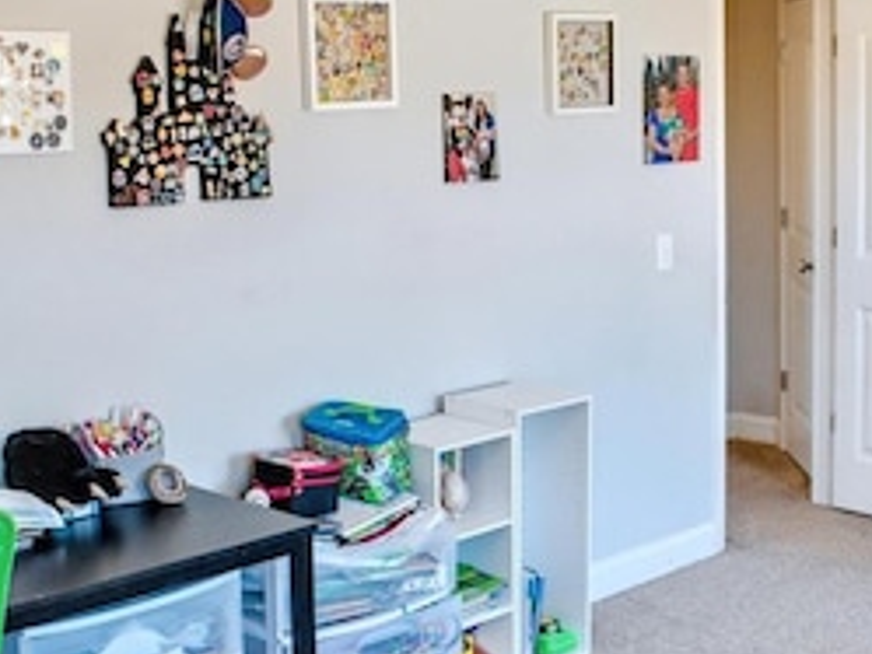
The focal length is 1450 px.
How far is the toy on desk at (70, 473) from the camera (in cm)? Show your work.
Opposite edges: (2, 445), (122, 494)
Real span ≈ 28.0 cm
Apparent span = √((122 - 2)² + (494 - 445)²) = 130 px
Depth = focal length × real span / apparent span = 1450 × 28.0 / 130 = 312.3 cm
